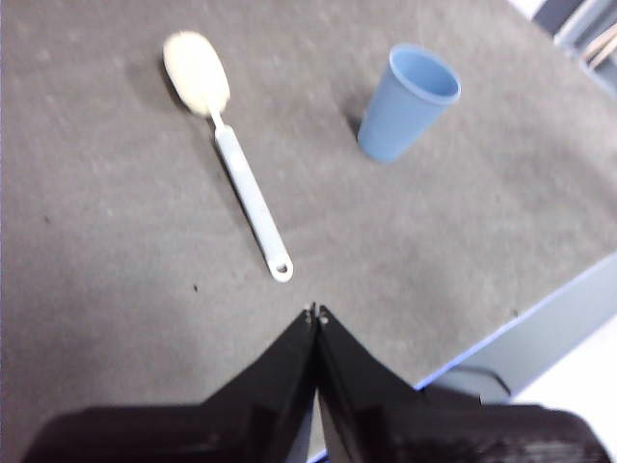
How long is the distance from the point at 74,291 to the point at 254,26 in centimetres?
41.6

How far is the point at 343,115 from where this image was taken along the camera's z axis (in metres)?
0.54

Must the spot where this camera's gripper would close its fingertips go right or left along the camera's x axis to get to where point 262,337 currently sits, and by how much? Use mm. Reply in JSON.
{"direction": "left", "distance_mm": 43}

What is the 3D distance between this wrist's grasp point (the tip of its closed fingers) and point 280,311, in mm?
244

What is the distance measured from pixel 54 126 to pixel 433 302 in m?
0.38

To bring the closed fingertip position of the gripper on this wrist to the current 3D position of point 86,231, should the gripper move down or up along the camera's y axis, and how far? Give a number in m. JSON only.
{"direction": "up", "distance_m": 0.030}

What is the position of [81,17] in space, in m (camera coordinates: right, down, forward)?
(-0.252, -0.231, 0.472)

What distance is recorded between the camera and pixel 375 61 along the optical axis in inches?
24.91

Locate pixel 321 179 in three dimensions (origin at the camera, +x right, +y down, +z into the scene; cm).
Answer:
(0.6, -5.6, 46.4)

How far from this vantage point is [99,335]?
305mm

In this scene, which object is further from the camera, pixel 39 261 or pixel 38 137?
pixel 38 137

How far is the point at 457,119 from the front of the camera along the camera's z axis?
62.2 cm

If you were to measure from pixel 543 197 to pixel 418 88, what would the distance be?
237mm

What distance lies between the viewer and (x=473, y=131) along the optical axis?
2.032 ft

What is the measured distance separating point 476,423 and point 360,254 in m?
0.37

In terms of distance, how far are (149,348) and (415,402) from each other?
276mm

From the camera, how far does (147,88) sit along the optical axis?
0.45 meters

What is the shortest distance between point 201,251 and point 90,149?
13.5 cm

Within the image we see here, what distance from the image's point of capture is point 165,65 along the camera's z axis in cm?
44.0

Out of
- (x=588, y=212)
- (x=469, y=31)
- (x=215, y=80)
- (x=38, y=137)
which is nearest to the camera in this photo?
(x=38, y=137)

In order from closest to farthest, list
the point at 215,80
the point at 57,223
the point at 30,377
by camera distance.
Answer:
1. the point at 30,377
2. the point at 57,223
3. the point at 215,80

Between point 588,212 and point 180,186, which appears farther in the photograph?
point 588,212

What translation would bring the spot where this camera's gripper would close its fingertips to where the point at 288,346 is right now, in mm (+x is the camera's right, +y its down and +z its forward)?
(-7, -3, -21)

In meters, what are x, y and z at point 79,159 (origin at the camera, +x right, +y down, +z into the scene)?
(-0.202, -0.062, 0.376)

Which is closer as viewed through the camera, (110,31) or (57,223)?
(57,223)

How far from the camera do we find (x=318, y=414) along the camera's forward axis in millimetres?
324

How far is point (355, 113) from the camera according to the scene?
0.55 meters
